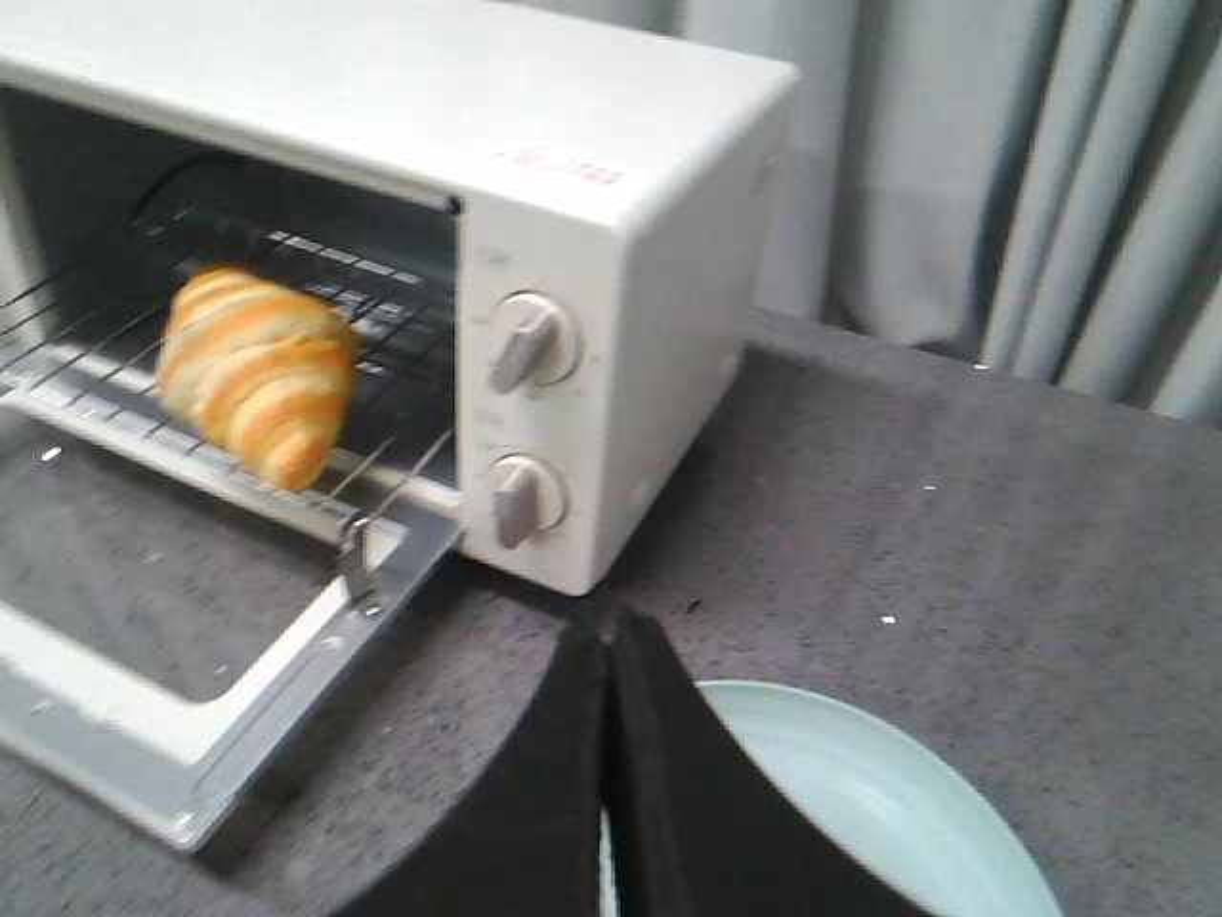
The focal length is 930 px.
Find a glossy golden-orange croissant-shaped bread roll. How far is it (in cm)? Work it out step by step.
Position in the image: (256, 367)
Edge pixels: (164, 342), (346, 409)
Size in the image = √((346 − 164)² + (409 − 342)²) = 194 px
Real size ≈ 8.2 cm
Depth = focal length × real size / size in the image = 930 × 8.2 / 194 = 39.3 cm
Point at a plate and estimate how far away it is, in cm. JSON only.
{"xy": [881, 793], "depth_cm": 36.0}
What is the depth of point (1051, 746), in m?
0.397
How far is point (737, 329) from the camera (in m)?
0.505
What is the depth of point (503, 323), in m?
0.337
